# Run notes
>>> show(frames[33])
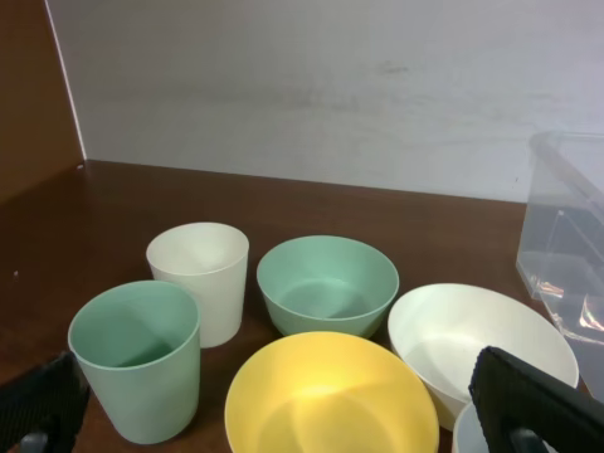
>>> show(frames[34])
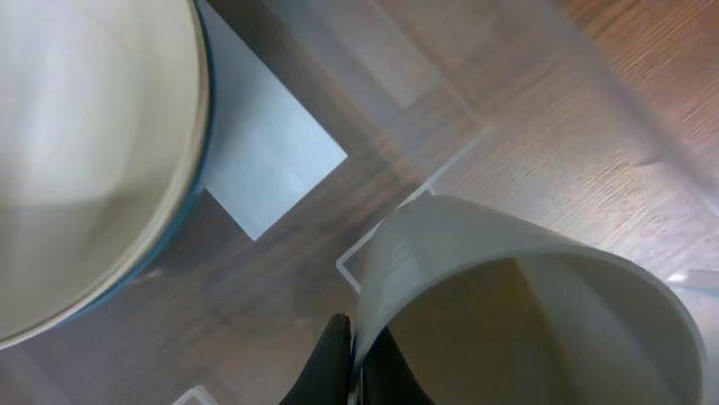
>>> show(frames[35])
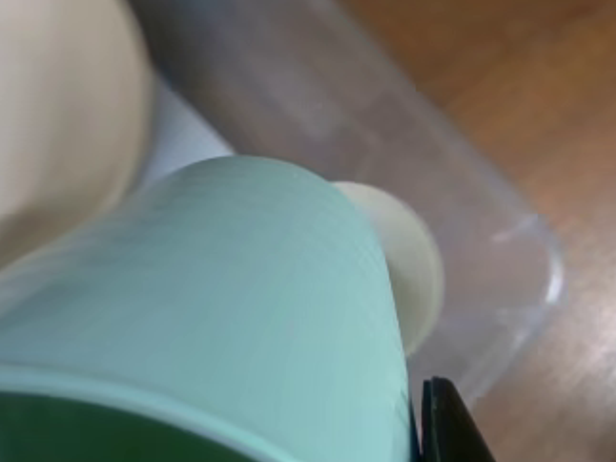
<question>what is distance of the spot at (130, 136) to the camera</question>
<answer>It's roughly 29.8 centimetres from the lens.</answer>
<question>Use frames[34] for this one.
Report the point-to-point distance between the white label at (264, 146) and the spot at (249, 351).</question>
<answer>That's roughly 11.6 centimetres.</answer>
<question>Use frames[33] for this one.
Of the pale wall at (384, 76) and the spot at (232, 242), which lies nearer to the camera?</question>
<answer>The nearer one is the spot at (232, 242).</answer>
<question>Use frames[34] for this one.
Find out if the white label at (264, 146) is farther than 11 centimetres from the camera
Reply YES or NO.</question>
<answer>YES</answer>
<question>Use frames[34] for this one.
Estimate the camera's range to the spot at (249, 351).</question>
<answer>About 20.5 centimetres from the camera.</answer>
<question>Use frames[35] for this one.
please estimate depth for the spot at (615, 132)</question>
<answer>About 41.2 centimetres from the camera.</answer>
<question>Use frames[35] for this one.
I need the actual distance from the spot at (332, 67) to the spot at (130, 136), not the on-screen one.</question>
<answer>roughly 14.4 centimetres</answer>
